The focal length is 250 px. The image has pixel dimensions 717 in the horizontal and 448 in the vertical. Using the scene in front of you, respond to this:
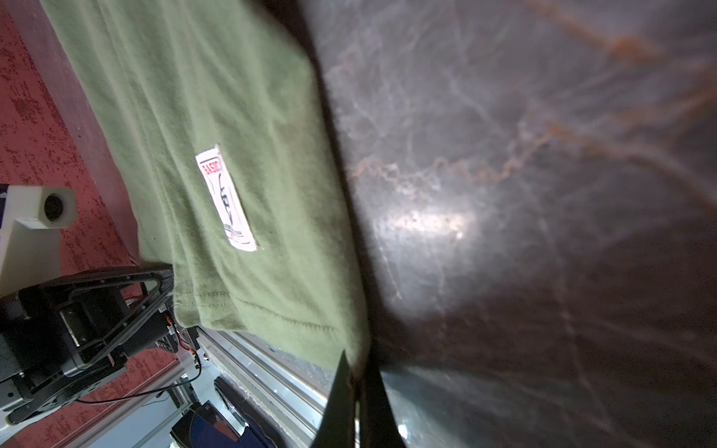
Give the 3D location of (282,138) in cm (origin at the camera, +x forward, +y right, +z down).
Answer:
(7.0, -2.0, -2.1)

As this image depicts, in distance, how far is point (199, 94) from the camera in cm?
9.2

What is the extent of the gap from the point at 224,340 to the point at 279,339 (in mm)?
147

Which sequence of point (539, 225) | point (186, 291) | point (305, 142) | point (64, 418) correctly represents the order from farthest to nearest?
point (64, 418) > point (186, 291) > point (305, 142) > point (539, 225)

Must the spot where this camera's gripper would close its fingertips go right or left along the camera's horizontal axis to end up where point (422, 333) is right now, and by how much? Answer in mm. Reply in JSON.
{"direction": "right", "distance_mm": 20}

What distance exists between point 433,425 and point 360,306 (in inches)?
1.75

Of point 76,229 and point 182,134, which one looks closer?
point 182,134

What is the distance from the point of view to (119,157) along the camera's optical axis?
0.690ft

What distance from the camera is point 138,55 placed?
0.107m

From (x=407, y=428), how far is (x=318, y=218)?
80mm

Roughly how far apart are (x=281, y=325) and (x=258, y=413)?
170mm

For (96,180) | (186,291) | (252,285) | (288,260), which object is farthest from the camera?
(96,180)

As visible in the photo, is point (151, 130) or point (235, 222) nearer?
point (235, 222)

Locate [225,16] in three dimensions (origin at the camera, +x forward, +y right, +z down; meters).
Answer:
(0.067, -0.034, -0.050)

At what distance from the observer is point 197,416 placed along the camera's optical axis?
0.255 meters

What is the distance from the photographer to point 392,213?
0.063 meters

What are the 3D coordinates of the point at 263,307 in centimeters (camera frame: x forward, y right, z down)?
(12.7, -4.6, 4.2)

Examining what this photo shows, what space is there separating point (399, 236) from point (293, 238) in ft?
0.133

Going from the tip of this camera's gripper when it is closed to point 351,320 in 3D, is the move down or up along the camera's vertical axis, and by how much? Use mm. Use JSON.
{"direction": "up", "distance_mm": 20}

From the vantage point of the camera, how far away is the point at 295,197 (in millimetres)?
76

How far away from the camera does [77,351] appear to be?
0.193 meters

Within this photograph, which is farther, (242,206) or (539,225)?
(242,206)

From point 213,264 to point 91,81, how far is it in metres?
0.156

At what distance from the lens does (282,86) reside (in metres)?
0.064

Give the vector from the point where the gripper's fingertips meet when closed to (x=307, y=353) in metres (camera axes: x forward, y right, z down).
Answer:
(0.018, -0.020, 0.006)

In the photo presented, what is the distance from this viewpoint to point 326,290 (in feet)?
0.278

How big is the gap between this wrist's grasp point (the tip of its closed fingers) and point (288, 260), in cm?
4.3
